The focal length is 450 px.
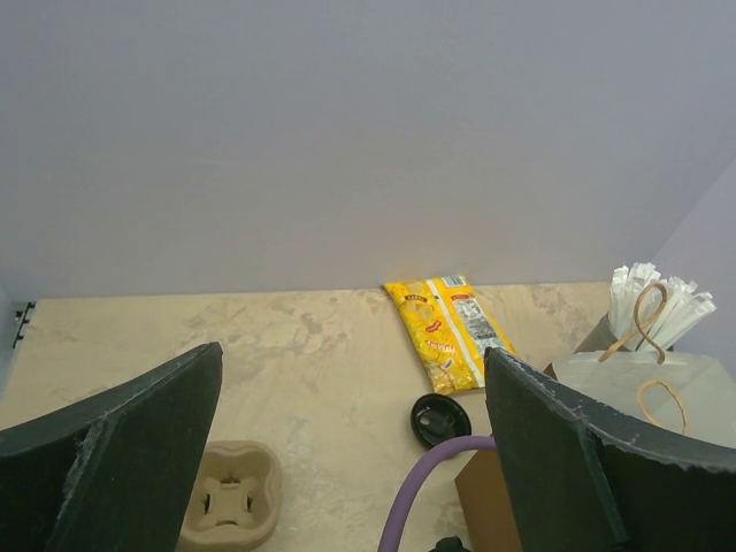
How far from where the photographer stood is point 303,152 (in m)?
0.61

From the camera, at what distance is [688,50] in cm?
64.3

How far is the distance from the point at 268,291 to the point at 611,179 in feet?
2.08

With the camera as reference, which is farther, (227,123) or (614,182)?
(614,182)

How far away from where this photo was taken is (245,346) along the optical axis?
2.215 feet

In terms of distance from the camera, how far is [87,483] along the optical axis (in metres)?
0.08

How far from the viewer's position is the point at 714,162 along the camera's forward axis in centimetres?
82.5

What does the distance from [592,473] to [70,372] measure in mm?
681

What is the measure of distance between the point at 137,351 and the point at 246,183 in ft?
0.93

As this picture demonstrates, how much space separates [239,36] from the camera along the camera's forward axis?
49.2 centimetres

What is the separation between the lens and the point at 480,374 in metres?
0.70

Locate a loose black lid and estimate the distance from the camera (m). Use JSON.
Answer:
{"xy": [437, 418], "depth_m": 0.644}

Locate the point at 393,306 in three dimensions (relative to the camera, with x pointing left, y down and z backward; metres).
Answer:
(-0.033, 0.048, -0.804)

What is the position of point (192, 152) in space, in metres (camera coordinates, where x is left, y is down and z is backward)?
(0.233, -0.163, -0.569)

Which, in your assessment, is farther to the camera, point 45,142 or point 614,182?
point 614,182

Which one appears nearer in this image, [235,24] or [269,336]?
[235,24]

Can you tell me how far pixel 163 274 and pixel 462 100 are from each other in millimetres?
512

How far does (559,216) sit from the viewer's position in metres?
0.82

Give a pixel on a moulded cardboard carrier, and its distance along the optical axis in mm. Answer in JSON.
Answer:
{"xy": [230, 495], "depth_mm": 490}
